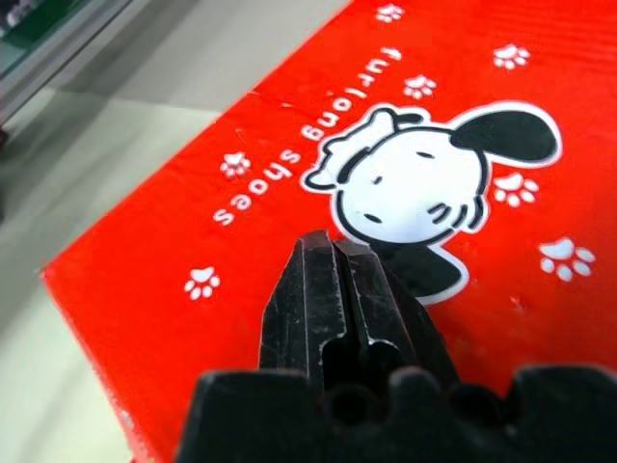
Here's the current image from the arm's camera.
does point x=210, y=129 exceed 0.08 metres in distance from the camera Yep
